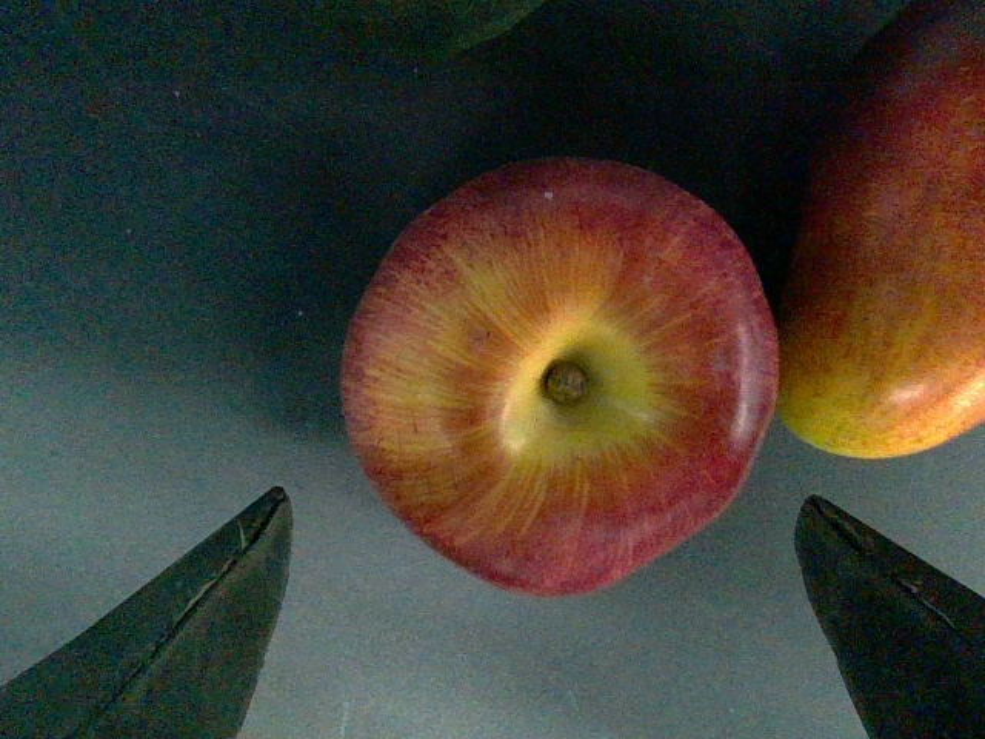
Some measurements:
Placing cropped thumbnails of the red-yellow fruit near (894, 262) and the apple near (560, 377) side by side in their original left-to-right order, which would be at the right end, the apple near (560, 377) or the red-yellow fruit near (894, 262)?
The red-yellow fruit.

If the gripper slid straight sideways into the red-yellow fruit near (894, 262), which side of the red-yellow fruit near (894, 262), as the camera sees it, would not take the hit, left or right?
Right.

With y pointing up, when moving the mouse from the apple near (560, 377) to the red-yellow fruit near (894, 262), is the vertical offset positive or negative?
Positive.

